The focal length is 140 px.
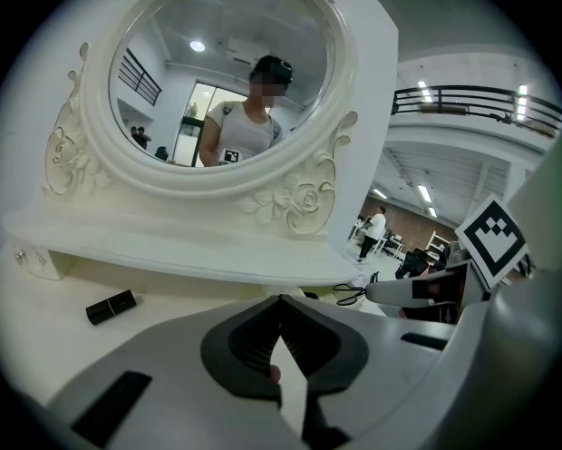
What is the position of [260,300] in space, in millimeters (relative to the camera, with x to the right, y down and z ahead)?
(-15, 58, 96)

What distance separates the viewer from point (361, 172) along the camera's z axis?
0.362 m

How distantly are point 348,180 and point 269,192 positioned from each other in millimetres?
238

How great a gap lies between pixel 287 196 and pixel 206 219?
6.24 inches

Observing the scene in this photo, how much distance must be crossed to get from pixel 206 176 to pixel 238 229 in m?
0.113

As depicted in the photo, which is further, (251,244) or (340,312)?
(251,244)

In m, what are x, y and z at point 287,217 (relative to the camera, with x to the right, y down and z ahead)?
(0.014, -0.016, 0.279)

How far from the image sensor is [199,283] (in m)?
0.216

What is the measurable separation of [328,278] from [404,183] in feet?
14.760

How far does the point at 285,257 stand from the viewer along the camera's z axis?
0.749ft

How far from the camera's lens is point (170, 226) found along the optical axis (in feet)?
0.642

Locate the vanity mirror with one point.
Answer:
(221, 92)

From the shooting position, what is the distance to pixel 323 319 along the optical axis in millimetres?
68

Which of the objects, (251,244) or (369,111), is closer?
(251,244)

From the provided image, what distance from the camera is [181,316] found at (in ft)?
0.483

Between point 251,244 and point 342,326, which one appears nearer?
point 342,326

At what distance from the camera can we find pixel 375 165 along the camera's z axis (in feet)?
1.259

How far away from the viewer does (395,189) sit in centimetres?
322.1
